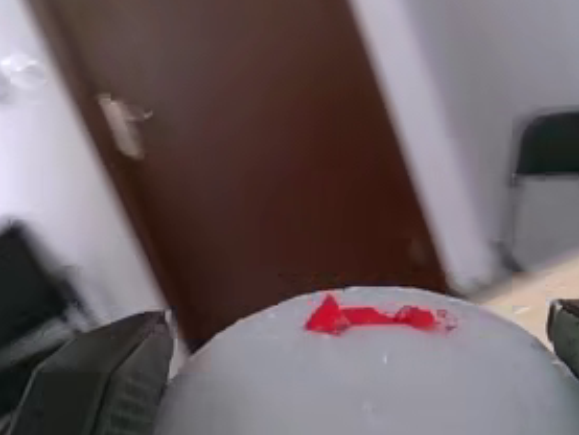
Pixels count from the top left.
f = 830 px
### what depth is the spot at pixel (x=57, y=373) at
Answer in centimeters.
about 7.7 cm

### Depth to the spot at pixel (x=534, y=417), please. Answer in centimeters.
about 8.4 cm

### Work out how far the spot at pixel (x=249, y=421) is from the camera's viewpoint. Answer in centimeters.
about 8.7 cm

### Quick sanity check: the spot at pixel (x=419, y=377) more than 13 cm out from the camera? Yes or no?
no

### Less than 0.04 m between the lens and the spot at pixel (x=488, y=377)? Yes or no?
no

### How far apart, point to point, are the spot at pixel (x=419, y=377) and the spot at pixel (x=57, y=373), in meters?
about 0.039 m

